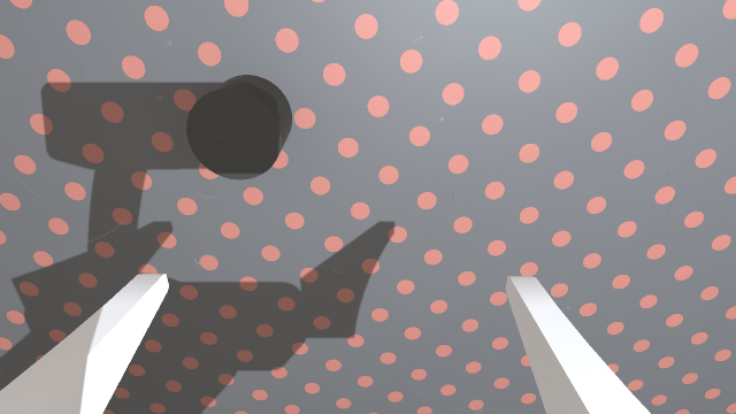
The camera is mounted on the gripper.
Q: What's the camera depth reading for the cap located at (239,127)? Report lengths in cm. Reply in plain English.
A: The cap located at (239,127) is at a depth of 16.5 cm.
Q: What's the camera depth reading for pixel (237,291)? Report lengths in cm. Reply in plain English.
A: The estimated depth of pixel (237,291) from the camera is 23.6 cm.
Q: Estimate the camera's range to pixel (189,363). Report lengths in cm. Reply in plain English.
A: Measured from the camera, pixel (189,363) is 25.9 cm away.
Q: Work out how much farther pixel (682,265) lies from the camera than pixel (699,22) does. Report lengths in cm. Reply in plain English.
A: The distance from the camera to pixel (682,265) exceeds that to pixel (699,22) by 5.3 cm.
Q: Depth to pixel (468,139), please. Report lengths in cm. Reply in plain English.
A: The distance from the camera to pixel (468,139) comes out to 20.0 cm.
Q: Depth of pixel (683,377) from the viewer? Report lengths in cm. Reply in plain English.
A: Relative to the camera, pixel (683,377) sits at a depth of 27.0 cm.
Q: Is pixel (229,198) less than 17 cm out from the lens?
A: No
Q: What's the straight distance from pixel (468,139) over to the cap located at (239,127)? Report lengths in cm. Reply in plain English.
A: The cap located at (239,127) lies at a distance from pixel (468,139) of about 10.1 cm.
